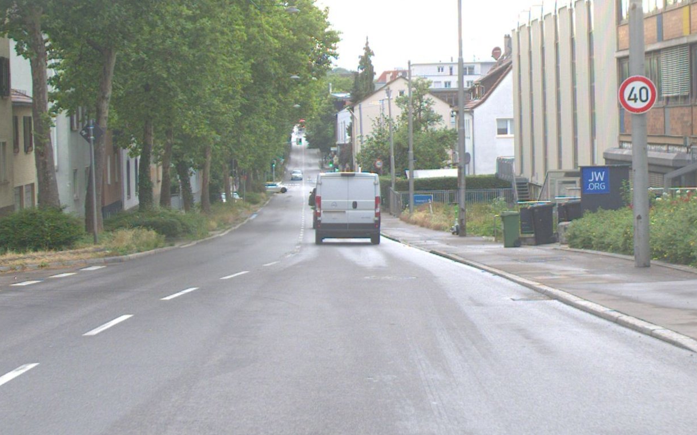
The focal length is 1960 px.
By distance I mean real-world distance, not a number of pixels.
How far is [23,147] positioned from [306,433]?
193 ft

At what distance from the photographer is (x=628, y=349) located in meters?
17.0

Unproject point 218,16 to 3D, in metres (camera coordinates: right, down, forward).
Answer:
(-4.07, -6.25, 61.17)

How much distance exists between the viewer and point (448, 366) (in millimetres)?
15458

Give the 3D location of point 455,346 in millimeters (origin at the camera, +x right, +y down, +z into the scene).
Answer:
(956, 1142, 17419)

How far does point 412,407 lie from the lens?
1247 cm

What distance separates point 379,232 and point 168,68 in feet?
27.0

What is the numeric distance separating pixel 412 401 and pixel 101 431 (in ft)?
8.06

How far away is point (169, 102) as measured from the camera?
59.9 meters

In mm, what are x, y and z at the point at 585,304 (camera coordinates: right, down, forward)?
(2820, 1029, 23285)

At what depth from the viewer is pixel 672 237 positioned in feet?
108

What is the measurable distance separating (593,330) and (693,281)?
758 cm

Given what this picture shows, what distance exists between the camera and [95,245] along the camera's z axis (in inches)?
1601

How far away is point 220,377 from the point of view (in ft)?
47.8

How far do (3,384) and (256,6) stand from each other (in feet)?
192

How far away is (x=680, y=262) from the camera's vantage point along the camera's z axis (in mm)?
31137

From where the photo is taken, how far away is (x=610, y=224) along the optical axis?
41.2 m
